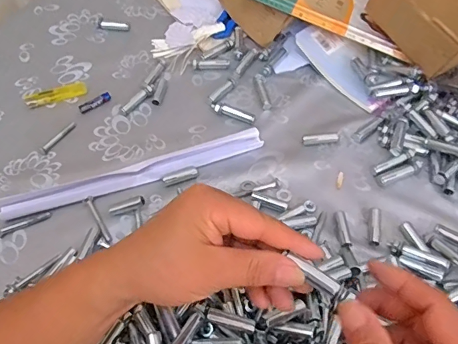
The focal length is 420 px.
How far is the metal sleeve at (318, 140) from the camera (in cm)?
49.2
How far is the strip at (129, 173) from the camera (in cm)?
47.1
